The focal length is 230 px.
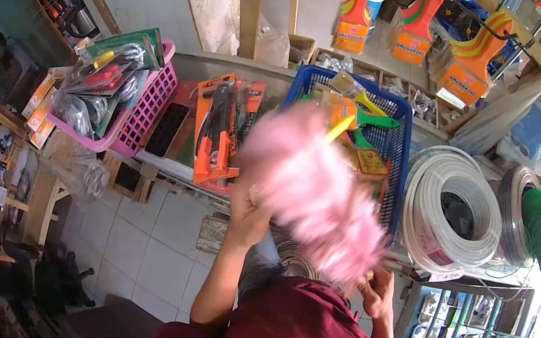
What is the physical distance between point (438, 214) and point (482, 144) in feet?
0.97

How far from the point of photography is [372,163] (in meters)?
0.42

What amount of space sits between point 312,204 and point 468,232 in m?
0.41

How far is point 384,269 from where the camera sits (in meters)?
0.30

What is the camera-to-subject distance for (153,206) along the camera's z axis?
1497 millimetres

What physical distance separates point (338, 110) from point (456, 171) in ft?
0.92

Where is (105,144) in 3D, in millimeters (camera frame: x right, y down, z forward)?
(-341, -54, 371)

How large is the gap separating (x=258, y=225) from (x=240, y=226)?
0.077ft

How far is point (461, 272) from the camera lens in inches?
14.66

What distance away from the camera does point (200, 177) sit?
433 millimetres

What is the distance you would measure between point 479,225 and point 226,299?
1.718 feet

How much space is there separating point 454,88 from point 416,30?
5.54 inches

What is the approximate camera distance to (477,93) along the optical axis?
270 mm

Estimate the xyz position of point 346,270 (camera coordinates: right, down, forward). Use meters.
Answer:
(0.092, 0.124, 0.244)

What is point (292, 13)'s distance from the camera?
156.5 cm

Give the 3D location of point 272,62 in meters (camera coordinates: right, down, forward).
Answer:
(0.000, -0.380, 0.742)

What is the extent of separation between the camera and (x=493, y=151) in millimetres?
431

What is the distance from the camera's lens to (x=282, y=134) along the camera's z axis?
192 mm
